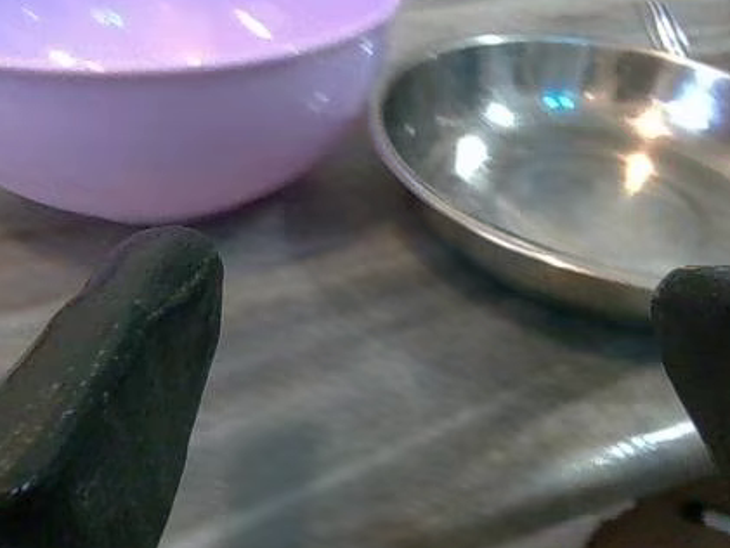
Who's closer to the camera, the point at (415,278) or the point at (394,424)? point at (394,424)
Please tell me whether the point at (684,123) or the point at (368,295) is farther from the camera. point at (684,123)
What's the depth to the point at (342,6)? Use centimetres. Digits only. 22.0
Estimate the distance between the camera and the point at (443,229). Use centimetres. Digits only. 17.9
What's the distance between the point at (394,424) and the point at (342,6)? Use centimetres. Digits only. 13.4
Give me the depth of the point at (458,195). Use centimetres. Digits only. 22.4
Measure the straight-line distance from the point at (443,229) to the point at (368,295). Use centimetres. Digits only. 2.7
